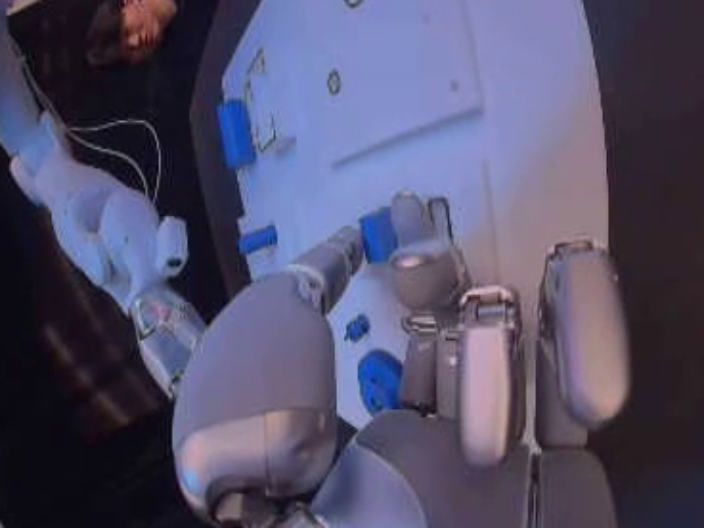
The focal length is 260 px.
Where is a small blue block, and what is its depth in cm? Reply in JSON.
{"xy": [234, 119], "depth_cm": 23.7}
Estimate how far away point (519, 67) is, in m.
0.091
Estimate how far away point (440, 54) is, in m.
0.105
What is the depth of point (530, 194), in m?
0.104
